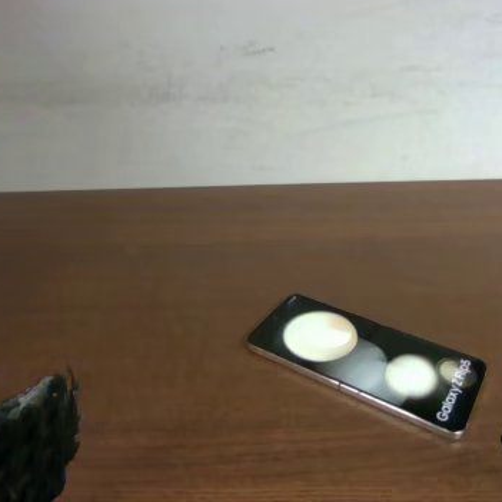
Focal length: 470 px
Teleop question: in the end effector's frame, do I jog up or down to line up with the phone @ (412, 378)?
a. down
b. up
a. down

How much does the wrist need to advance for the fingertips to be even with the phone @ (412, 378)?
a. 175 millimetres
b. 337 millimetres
a. 175 millimetres

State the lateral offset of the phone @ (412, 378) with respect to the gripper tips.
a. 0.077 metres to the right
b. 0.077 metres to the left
a. 0.077 metres to the right

